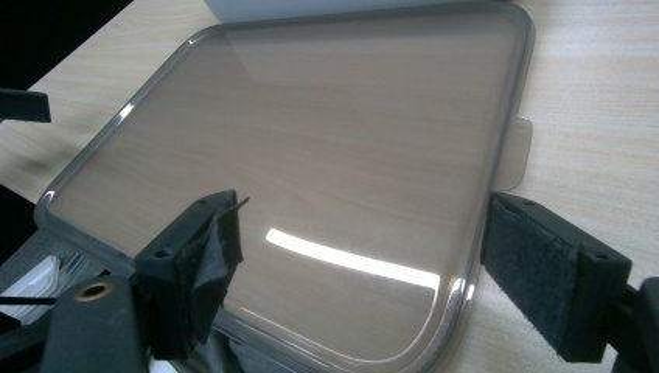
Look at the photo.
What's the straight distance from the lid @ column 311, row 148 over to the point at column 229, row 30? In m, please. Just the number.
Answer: 0.204
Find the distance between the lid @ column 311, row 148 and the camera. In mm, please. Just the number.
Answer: 206
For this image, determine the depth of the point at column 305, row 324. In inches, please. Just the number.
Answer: 5.8
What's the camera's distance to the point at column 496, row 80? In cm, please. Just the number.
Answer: 18.8
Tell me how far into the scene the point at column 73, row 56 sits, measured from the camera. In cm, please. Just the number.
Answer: 44.4
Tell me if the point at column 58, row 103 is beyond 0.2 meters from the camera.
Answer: yes
